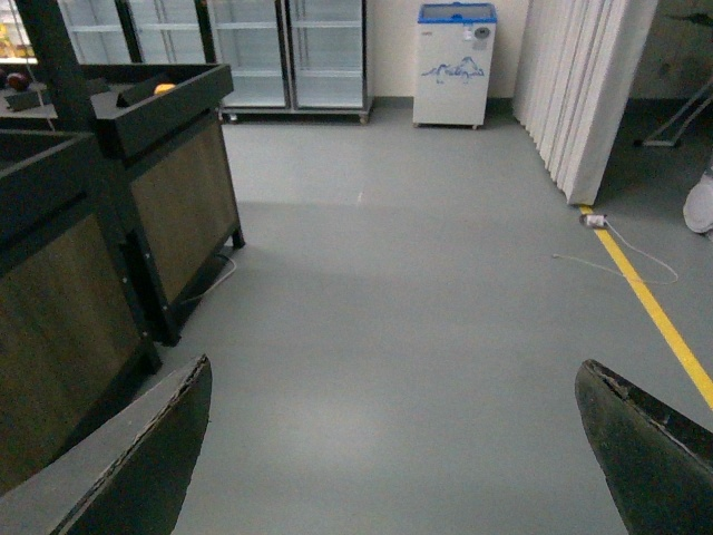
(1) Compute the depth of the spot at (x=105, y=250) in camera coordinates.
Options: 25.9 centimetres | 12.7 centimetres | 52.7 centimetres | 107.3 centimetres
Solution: 107.3 centimetres
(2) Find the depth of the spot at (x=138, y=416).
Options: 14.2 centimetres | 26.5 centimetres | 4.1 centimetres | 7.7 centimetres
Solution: 7.7 centimetres
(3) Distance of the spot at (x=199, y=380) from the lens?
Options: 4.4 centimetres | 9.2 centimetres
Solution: 9.2 centimetres
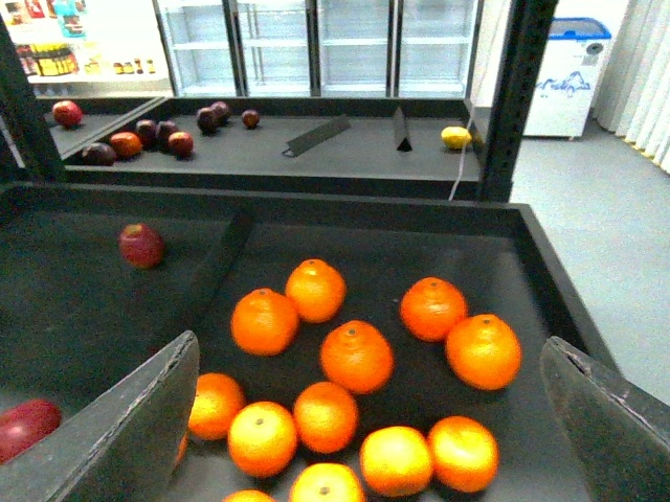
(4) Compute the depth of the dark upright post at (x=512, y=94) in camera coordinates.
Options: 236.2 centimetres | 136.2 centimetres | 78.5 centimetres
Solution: 78.5 centimetres
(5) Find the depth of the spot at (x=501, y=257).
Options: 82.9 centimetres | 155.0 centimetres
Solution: 82.9 centimetres
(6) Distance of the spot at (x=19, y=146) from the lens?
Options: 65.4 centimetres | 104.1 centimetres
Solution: 104.1 centimetres
